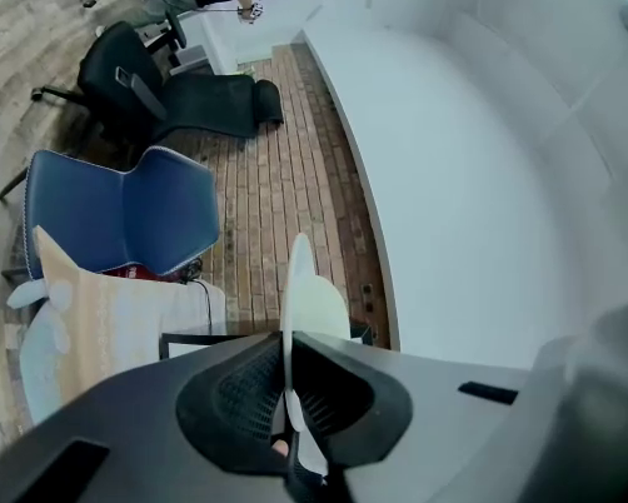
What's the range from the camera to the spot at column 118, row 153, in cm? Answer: Around 74.6 cm.
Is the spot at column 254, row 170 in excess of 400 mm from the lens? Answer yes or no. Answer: yes
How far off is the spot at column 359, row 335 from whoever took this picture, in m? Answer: Roughly 0.353 m from the viewpoint.
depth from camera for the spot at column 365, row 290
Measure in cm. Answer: It's 78.4 cm away.
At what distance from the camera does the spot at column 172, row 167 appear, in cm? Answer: Approximately 52.0 cm.
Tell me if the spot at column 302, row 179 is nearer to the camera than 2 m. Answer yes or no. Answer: yes
